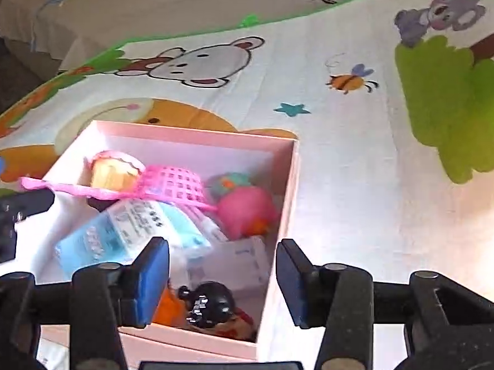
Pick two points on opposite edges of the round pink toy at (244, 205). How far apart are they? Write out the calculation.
Real span ~ 4.4 cm
Edges: (236, 187), (257, 235)
Apparent span = sqrt((257 - 236)**2 + (235 - 187)**2) = 52 px
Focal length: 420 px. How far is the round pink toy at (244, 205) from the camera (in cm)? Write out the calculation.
Distance from the camera = focal length * real span / apparent span = 420 * 4.4 / 52 = 35.5 cm
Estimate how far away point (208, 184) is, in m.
0.380
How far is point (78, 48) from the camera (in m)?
1.118
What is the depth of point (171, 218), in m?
0.289
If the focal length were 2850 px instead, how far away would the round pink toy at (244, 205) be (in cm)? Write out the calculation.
Distance from the camera = focal length * real span / apparent span = 2850 * 4.4 / 52 = 241.2 cm
